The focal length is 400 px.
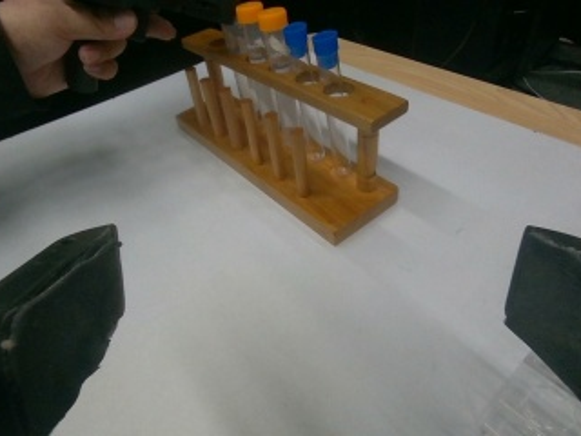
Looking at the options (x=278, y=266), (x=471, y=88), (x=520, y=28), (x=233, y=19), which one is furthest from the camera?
(x=520, y=28)

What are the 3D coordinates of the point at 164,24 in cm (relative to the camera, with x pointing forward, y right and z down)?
(31.9, -10.4, -15.9)

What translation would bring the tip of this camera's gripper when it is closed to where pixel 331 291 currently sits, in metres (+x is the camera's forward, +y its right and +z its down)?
(0.143, 0.022, 0.041)

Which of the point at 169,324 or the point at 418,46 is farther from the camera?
the point at 418,46

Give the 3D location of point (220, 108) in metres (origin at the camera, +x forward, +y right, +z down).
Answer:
(0.354, -0.064, -0.099)

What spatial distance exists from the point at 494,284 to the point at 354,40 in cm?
152.7

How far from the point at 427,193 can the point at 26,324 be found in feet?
0.98

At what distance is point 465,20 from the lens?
135.3 centimetres

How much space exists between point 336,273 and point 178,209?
0.14 metres

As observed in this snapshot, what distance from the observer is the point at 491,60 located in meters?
1.47

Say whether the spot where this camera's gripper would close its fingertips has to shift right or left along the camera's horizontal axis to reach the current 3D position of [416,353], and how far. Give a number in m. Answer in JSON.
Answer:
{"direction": "right", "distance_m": 0.066}

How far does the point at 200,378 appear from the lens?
8.63 inches

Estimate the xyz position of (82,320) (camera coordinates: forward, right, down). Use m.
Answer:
(0.071, -0.038, 0.019)

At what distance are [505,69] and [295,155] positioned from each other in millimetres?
1589

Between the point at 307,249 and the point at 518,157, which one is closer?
the point at 307,249

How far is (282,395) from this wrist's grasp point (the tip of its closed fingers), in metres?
0.13

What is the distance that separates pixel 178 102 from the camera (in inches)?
18.57

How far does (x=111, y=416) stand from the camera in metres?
0.21

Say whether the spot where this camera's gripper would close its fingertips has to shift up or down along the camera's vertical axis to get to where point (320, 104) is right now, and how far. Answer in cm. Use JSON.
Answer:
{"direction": "up", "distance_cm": 8.3}

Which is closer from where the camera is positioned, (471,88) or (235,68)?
(235,68)

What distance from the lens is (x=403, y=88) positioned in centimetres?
44.1

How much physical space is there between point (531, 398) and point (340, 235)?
5.47 inches

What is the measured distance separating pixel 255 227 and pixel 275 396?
0.427 ft

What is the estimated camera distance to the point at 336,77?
26.6 cm

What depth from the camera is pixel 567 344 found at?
0.08 m

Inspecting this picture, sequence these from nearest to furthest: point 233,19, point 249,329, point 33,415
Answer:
point 33,415, point 249,329, point 233,19

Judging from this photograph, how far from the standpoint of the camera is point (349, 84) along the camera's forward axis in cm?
27.4
